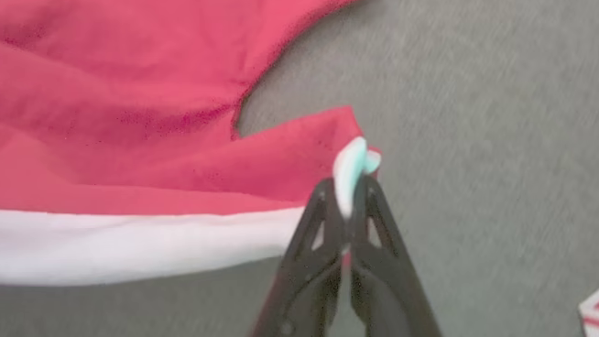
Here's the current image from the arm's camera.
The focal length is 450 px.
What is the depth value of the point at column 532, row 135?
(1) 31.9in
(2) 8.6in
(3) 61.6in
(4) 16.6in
2
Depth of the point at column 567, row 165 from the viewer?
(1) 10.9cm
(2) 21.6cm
2
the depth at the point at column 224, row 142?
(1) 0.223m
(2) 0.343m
1
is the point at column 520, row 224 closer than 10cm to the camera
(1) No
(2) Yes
1
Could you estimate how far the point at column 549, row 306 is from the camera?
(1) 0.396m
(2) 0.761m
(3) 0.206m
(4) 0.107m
3
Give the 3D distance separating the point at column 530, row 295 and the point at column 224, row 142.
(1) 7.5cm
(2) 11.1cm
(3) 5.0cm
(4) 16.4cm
4
